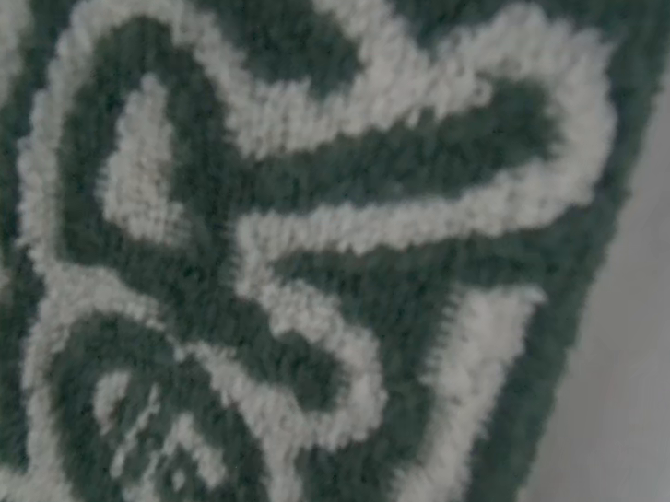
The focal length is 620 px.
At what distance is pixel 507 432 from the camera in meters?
0.09

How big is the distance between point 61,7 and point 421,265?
59mm

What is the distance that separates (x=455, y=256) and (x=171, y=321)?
4.4cm

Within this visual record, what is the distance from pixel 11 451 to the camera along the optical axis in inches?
4.16

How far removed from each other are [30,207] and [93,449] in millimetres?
39

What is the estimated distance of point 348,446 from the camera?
0.09m

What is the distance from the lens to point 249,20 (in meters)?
0.08

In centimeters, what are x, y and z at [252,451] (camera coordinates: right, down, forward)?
(-1.4, 3.0, 9.6)

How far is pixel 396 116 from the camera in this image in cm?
8.0

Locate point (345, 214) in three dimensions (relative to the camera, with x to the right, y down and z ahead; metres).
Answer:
(0.001, -0.004, 0.085)

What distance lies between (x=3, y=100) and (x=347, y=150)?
0.05m

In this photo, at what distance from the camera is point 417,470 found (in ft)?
0.30

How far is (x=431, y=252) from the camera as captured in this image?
0.09 m

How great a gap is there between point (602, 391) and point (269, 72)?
0.06 meters

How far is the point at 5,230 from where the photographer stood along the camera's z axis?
0.10 meters

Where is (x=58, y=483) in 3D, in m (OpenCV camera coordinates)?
(-0.050, 0.039, 0.103)

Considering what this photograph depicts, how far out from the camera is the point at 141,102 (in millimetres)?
86
